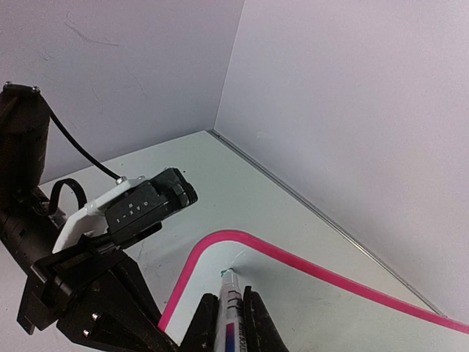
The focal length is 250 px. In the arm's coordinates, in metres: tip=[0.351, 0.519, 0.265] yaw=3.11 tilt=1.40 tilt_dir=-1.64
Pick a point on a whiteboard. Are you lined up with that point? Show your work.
Whiteboard: at (308, 309)
Where the gripper would land if lowered vertically: (235, 302)
Gap right in the image ≈ 0.050 m
Gap up in the image ≈ 0.012 m (measured parallel to the ground, though from here the point appears below the landing spot)
Image right, in the arm's axes = (cos(yaw), sin(yaw)) = (cos(3.11), sin(3.11)) = (-1.000, 0.032)
Image up, in the arm's axes = (-sin(yaw), cos(yaw)) = (-0.032, -1.000)
Move = gap right * image right + gap up * image up = 0.050 * (-1.000, 0.032) + 0.012 * (-0.032, -1.000) = (-0.050, -0.010) m
Target = tip + move = (0.351, 0.519) + (-0.050, -0.010) = (0.301, 0.509) m
Length of the move = sqrt((-0.050)^2 + (-0.010)^2) = 0.051 m
Lined up (within 0.02 m)? 0.051 >= 0.02, so no
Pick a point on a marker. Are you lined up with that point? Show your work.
Marker: at (229, 314)
Where the gripper would land if lowered vertically: (235, 302)
Gap right in the image ≈ -0.006 m
Gap up in the image ≈ -0.011 m
Image right, in the arm's axes = (cos(yaw), sin(yaw)) = (cos(3.11), sin(3.11)) = (-1.000, 0.032)
Image up, in the arm's axes = (-sin(yaw), cos(yaw)) = (-0.032, -1.000)
Move = gap right * image right + gap up * image up = -0.006 * (-1.000, 0.032) + (-0.011) * (-0.032, -1.000) = (0.006, 0.011) m
Target = tip + move = (0.351, 0.519) + (0.006, 0.011) = (0.357, 0.530) m
Length of the move = sqrt(0.006^2 + 0.011^2) = 0.013 m
Lined up (within 0.02 m)? 0.013 < 0.02, so yes
